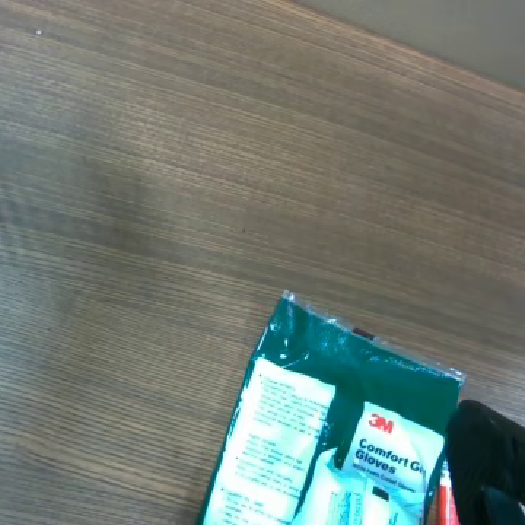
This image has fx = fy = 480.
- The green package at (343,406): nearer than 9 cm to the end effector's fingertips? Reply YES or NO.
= NO.
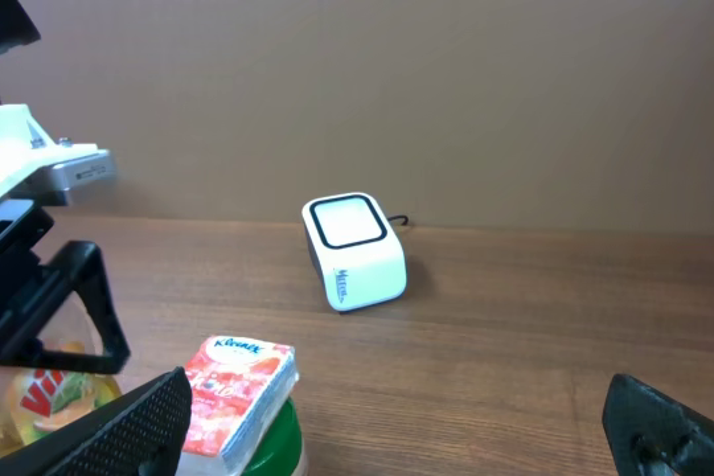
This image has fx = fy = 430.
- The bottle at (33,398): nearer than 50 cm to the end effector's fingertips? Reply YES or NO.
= YES.
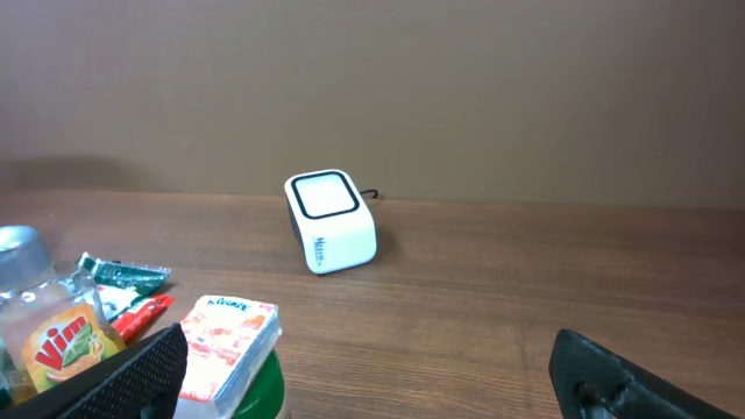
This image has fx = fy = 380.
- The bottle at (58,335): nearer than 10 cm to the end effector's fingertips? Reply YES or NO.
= NO.
